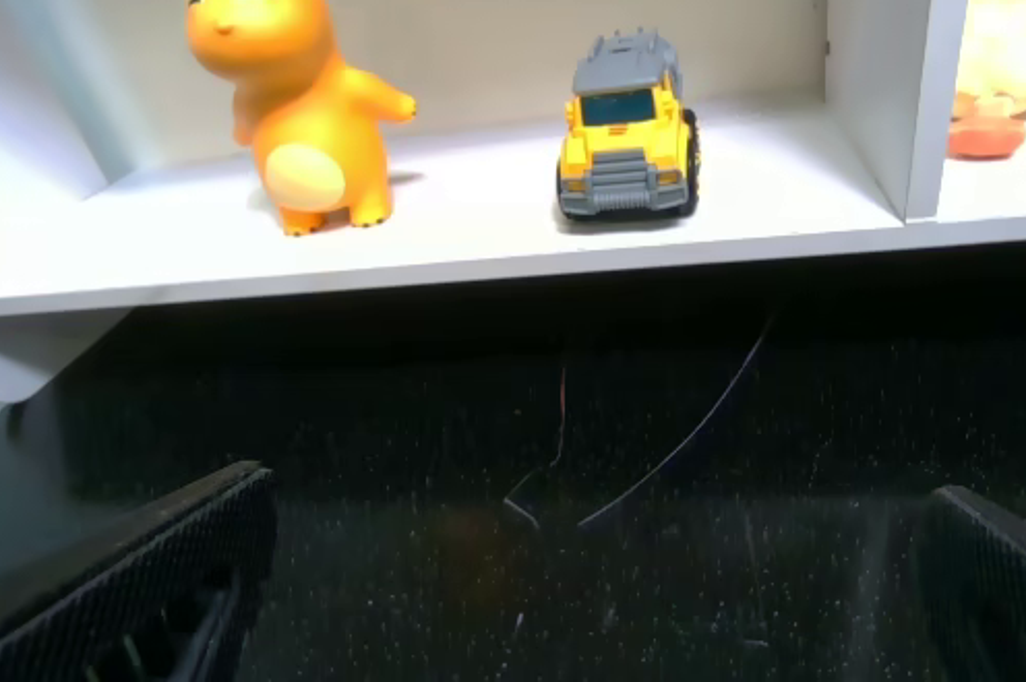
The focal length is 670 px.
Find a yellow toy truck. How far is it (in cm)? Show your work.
Position in the image: (629, 162)
Opposite edges: (567, 125), (696, 125)
Size in the image = 696 - 567 = 129 px
Real size ≈ 5.8 cm
Distance from the camera = focal length * real size / size in the image = 670 * 5.8 / 129 = 30.1 cm
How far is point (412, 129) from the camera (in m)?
0.489
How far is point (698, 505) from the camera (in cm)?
28.5
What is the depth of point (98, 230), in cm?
42.6
